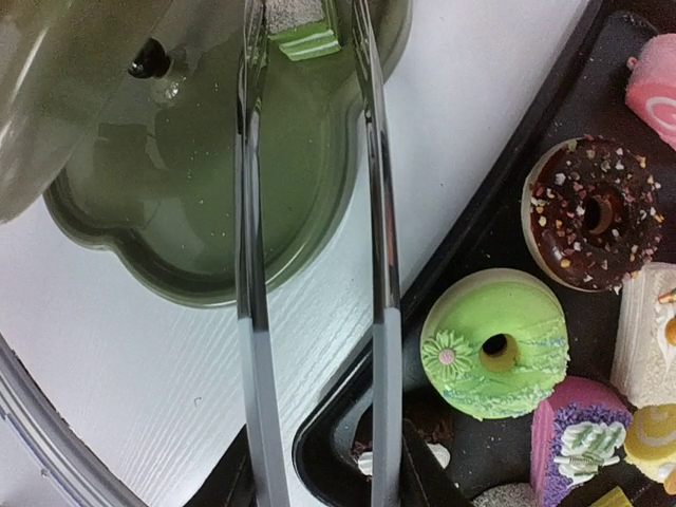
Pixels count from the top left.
<question>Calculate the tool-frame translation, excluding approach, that aligns the gripper with the black tray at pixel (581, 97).
Options: left: 12.6 centimeters, down: 9.6 centimeters | right: 12.6 centimeters, down: 9.6 centimeters | right: 12.6 centimeters, up: 9.6 centimeters | left: 12.6 centimeters, up: 9.6 centimeters</question>
<answer>right: 12.6 centimeters, up: 9.6 centimeters</answer>
<question>From the jaws, how far left or right is the chocolate donut at pixel (564, 210)?
Options: left: 9.3 centimeters | right: 9.3 centimeters</question>
<answer>right: 9.3 centimeters</answer>
<question>Is the green donut at pixel (491, 306) located on the left relative to the gripper in this image?
Options: No | Yes</question>
<answer>No</answer>
<question>Along the direction of approach, how far does the green donut at pixel (491, 306) lie ahead of the tips?
Options: 4.9 centimeters | 9.3 centimeters | 1.3 centimeters | 2.6 centimeters</question>
<answer>4.9 centimeters</answer>
